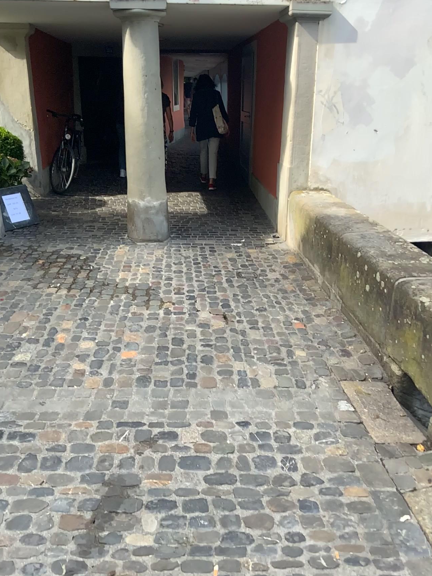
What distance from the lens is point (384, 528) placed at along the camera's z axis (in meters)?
2.07

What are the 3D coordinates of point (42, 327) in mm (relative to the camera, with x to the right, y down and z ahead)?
(-1184, 271, 3667)

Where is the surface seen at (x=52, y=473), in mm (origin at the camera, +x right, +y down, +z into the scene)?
(-694, 788, 2275)

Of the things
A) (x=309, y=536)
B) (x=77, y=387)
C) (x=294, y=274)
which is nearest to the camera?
(x=309, y=536)

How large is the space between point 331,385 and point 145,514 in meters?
1.41

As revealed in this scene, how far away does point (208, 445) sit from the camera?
98.3 inches

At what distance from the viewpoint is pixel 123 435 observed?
2550mm

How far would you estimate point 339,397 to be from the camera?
2965 mm

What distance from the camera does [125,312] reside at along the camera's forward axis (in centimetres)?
393

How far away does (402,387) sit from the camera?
327 centimetres

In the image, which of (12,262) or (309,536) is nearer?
(309,536)

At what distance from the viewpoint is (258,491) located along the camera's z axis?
2230 mm

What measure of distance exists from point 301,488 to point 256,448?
12.3 inches

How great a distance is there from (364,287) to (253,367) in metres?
0.92

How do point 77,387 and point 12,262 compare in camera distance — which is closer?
point 77,387

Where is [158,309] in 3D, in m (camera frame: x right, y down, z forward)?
(-0.43, 0.16, 3.99)

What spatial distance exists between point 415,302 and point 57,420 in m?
1.92

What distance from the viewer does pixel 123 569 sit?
1.83m

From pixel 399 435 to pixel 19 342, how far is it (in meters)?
2.35

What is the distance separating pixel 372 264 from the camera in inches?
133

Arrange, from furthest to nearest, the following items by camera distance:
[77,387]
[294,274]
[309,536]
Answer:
[294,274]
[77,387]
[309,536]

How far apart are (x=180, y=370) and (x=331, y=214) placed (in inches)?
87.2
